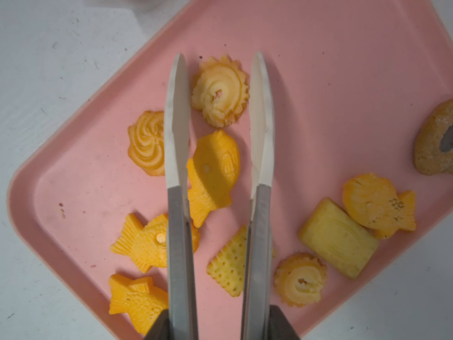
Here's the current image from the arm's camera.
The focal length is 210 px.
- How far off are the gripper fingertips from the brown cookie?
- about 21.5cm
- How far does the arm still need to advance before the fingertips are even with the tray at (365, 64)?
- about 13.0cm
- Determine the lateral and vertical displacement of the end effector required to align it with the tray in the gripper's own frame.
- right 12.1cm; up 10.0cm
